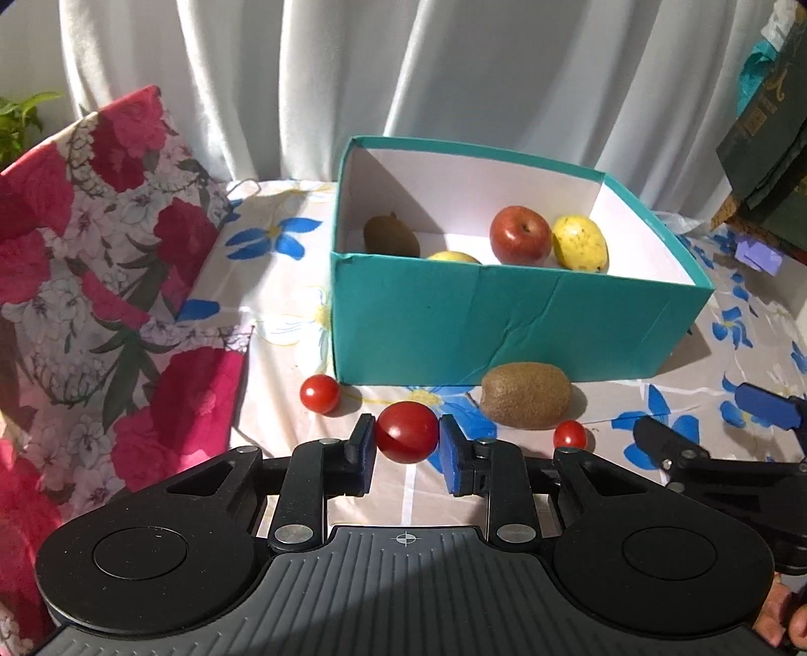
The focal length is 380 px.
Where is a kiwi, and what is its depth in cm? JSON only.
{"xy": [522, 395], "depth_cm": 22.8}
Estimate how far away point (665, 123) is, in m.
0.422
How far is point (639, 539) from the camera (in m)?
0.053
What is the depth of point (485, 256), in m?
0.390
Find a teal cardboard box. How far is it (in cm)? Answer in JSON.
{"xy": [410, 322], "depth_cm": 21.8}
